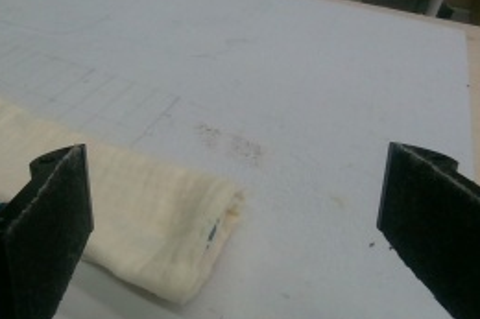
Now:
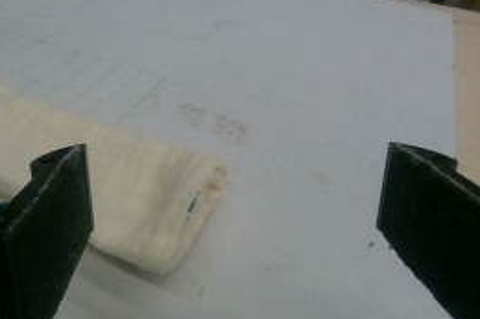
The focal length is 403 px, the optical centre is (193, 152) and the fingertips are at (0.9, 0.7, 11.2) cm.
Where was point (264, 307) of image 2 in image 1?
out of view
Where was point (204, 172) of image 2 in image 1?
[223, 198]
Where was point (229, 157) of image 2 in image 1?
[246, 181]
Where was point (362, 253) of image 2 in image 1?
[382, 281]
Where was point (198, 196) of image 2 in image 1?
[218, 223]
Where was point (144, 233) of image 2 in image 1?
[165, 262]
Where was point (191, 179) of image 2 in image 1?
[210, 205]
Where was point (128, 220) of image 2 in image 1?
[147, 247]
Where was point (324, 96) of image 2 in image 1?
[338, 117]
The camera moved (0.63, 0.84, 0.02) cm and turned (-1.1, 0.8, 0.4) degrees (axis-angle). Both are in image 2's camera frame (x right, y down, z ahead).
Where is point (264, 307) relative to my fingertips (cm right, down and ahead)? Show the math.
Same point in image 1: out of view, so can't triangulate
Estimated depth: about 16.7 cm
Right of the camera = (x - centre x) * depth / focal length = (264 - 193) * 16.7 / 403 = 2.9 cm
Down from the camera = (y - centre y) * depth / focal length = (307 - 152) * 16.7 / 403 = 6.4 cm
Offset = (right, down, depth) - fingertips = (2.9, 6.4, 16.7) - (0.9, 0.7, 11.2) = (2.0, 5.7, 5.5) cm
Between the fingers? no
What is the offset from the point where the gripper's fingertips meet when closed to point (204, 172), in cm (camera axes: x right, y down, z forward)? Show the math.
Same point in image 1: (223, 198)
Lens distortion: small
With the camera's turn undone = (223, 198) rotated by (1.1, -0.8, -0.4) degrees = (218, 190)
Disparity in y = 190 - 172 = 18 px
Pixels from centre = 190 - 152 = 38 px
Depth = (focal length * move down - pixels from centre * move ahead) / disparity = (403 * 0.84 - 38 * 0.02) / 18 = (338.52 - 0.76) / 18 = 337.76 / 18 = 18.8 cm
Right of the camera = (x - centre x) * depth / focal length = (204 - 193) * 18.8 / 403 = 0.5 cm
Down from the camera = (y - centre y) * depth / focal length = (172 - 152) * 18.8 / 403 = 0.9 cm
Offset = (right, down, depth) - fingertips = (0.5, 0.9, 18.8) - (0.9, 0.7, 11.2) = (-0.4, 0.2, 7.6) cm
Between the fingers? no
